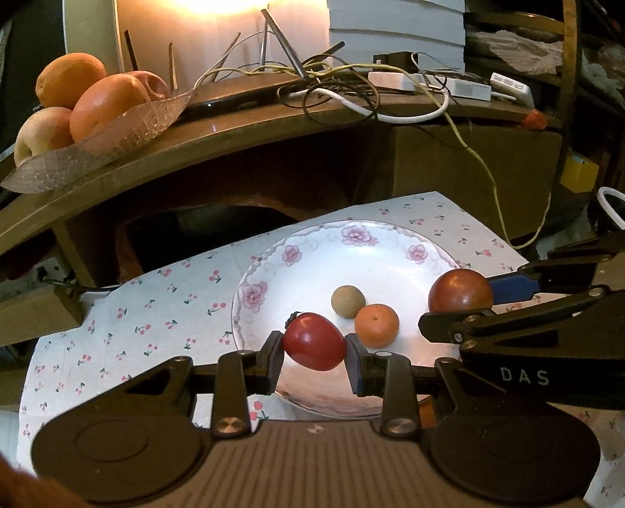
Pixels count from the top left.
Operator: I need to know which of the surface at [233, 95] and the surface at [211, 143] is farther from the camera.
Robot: The surface at [233, 95]
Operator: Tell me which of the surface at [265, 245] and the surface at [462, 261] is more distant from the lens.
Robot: The surface at [265, 245]
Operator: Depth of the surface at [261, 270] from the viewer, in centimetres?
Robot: 24.3 cm
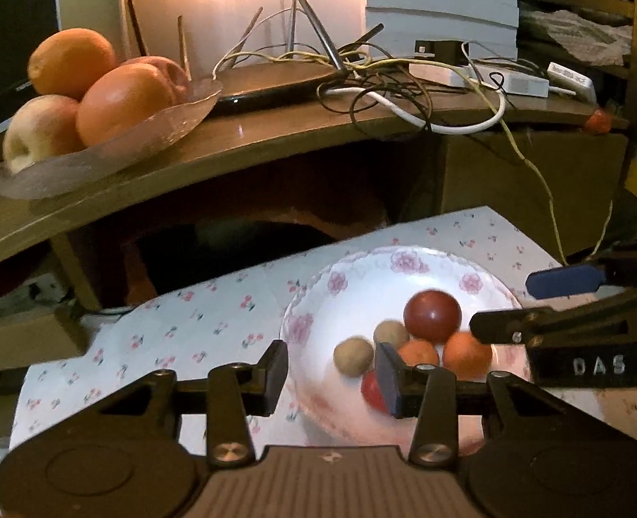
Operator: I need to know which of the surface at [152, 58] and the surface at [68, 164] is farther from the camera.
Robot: The surface at [152, 58]
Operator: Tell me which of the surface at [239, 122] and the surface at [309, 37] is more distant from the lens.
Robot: The surface at [309, 37]
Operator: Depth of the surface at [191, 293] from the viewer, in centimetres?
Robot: 32.6 cm
